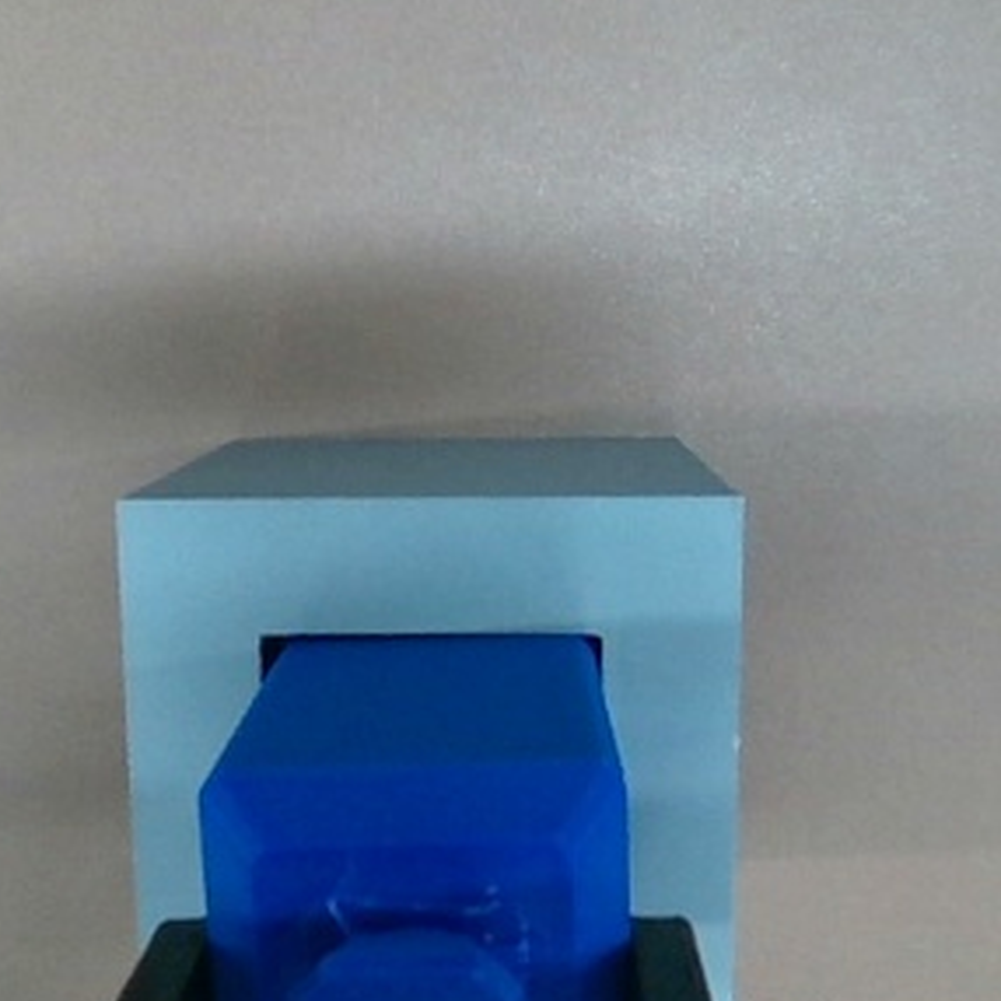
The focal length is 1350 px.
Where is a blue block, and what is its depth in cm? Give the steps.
Position in the image: (414, 799)
Opposite edges: (208, 901), (628, 901)
Size in pixels = 628 - 208 = 420 px
Physical size ≈ 4.3 cm
Distance = focal length · physical size / size in pixels = 1350 · 4.3 / 420 = 13.8 cm
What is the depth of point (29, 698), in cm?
28.0
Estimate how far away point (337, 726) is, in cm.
15.3
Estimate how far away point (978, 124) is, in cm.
26.3
